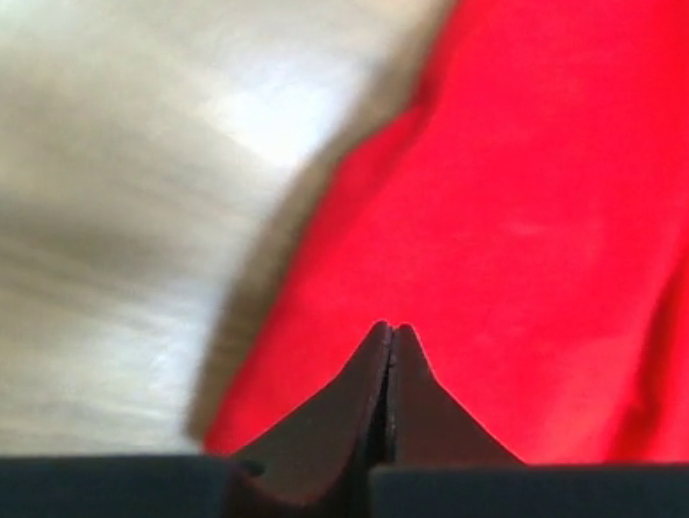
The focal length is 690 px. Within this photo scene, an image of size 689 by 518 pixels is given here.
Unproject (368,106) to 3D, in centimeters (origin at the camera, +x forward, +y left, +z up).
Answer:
(19.8, -0.7, 4.3)

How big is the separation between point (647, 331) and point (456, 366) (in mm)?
94

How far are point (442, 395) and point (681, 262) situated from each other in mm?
203

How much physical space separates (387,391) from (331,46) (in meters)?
0.112

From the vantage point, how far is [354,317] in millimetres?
204

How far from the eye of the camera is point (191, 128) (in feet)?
0.584

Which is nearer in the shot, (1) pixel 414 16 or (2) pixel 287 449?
(2) pixel 287 449

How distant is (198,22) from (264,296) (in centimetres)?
7.4

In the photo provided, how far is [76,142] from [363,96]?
0.076m

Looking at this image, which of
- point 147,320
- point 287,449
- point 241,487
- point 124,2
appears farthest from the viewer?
point 147,320

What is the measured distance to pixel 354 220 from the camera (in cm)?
19.7

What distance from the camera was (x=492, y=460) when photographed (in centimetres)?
7.8

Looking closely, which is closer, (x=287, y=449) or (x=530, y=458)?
(x=287, y=449)

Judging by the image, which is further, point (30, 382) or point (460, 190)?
point (460, 190)

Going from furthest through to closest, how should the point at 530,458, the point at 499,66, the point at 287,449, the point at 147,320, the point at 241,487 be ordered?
the point at 530,458, the point at 499,66, the point at 147,320, the point at 287,449, the point at 241,487

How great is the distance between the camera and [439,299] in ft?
0.710

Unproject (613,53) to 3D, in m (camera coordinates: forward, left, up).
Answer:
(0.227, -0.092, 0.070)

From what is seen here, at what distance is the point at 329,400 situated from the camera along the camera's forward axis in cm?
10.3

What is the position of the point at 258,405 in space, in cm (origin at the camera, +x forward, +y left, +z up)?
(19.8, 2.4, -4.1)

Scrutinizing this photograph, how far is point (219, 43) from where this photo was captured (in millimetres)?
176

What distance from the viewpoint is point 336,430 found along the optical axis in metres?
0.091

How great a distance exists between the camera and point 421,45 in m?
0.200

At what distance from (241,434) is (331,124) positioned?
90 mm
